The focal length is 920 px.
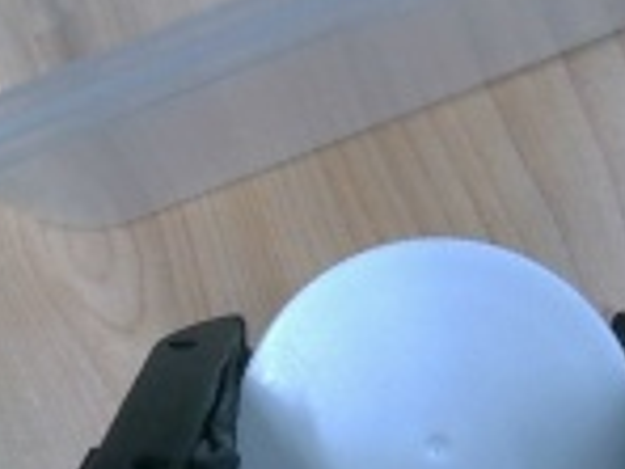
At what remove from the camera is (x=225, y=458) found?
7.7 cm

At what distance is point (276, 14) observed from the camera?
11.8 cm

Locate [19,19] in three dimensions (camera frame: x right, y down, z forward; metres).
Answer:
(-0.067, -0.049, 0.219)

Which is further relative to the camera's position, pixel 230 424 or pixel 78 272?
pixel 78 272

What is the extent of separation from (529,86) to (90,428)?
128mm

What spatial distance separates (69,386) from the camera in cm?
20.9

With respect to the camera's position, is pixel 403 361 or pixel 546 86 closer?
pixel 403 361

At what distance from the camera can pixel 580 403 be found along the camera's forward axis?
0.261ft

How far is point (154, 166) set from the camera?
17.8 centimetres

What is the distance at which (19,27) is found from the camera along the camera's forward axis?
0.719 feet

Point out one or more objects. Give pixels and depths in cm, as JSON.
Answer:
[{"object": "white dome", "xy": [432, 449], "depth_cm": 7.8}]

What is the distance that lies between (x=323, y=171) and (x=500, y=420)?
5.47 inches

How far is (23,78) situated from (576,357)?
0.557 ft

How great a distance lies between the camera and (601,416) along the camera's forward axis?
0.262ft

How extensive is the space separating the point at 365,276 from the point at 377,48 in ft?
0.274

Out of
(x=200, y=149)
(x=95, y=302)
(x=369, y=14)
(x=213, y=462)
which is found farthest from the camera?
(x=95, y=302)

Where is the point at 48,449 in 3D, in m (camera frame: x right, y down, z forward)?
(-0.060, 0.049, 0.207)

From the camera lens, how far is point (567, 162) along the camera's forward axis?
213 millimetres
